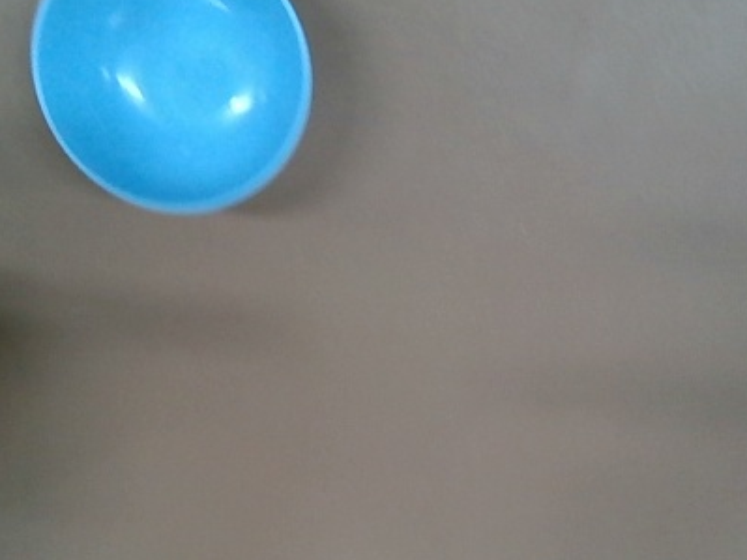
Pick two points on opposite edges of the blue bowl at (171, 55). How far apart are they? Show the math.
Real size ≈ 13.5 cm
Edges: (32, 67), (309, 67)
Size in pixels = 309 - 32 = 277 px
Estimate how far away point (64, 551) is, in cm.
50.9
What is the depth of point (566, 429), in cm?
49.5
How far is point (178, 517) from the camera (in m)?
0.50
